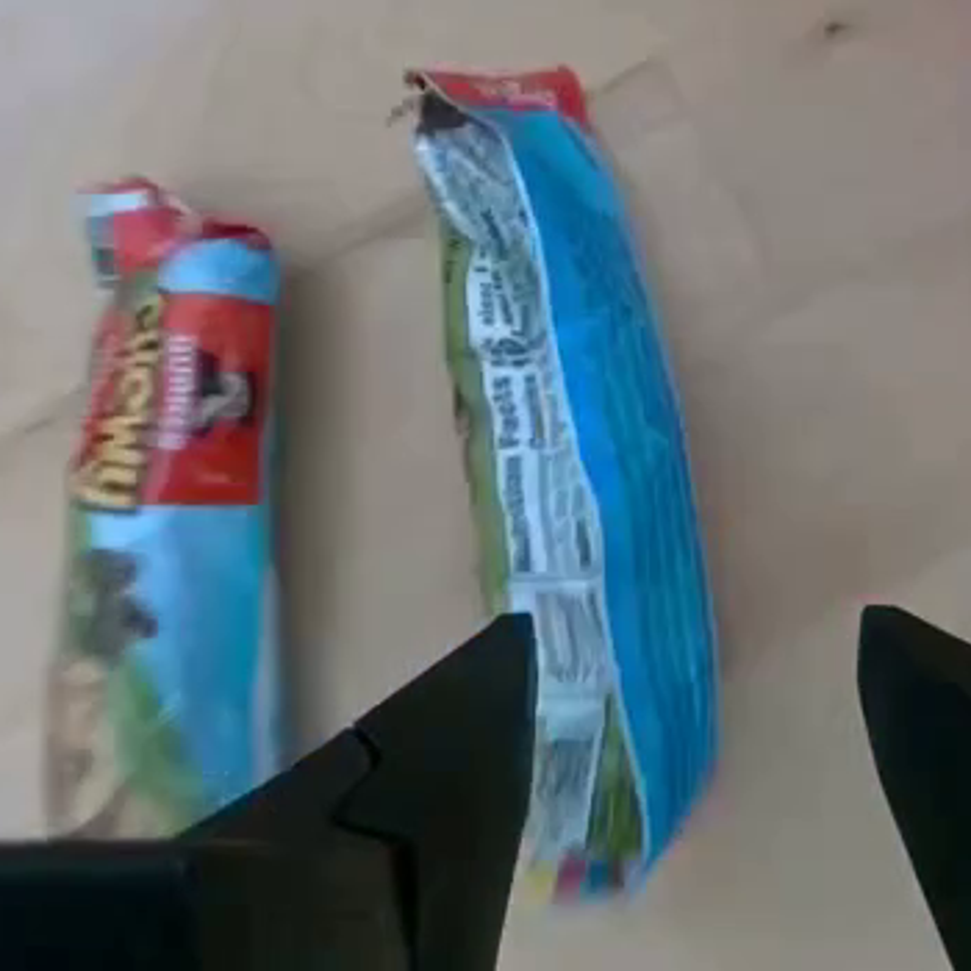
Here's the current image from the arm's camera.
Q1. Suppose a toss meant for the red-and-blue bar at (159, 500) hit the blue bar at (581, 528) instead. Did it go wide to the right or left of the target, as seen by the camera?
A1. right

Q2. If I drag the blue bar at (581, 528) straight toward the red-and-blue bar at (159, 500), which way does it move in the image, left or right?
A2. left

